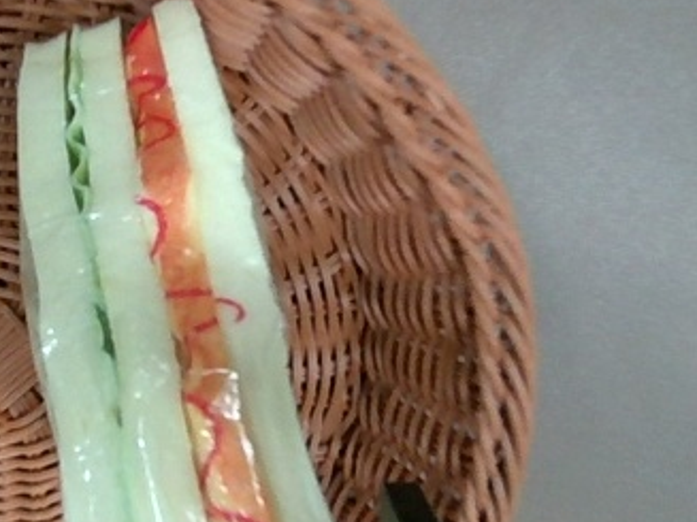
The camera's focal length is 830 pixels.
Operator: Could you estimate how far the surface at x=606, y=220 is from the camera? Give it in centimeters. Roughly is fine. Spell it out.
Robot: twenty-eight centimetres
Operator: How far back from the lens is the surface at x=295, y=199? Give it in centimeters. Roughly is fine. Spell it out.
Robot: twenty-five centimetres
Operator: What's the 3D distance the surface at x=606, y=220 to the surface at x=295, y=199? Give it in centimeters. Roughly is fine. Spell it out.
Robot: ten centimetres
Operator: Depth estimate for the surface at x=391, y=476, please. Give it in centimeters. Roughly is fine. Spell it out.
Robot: twenty-six centimetres
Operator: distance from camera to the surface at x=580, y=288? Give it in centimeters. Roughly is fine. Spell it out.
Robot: twenty-eight centimetres
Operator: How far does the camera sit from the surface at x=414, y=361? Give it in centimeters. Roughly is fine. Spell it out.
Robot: twenty-five centimetres
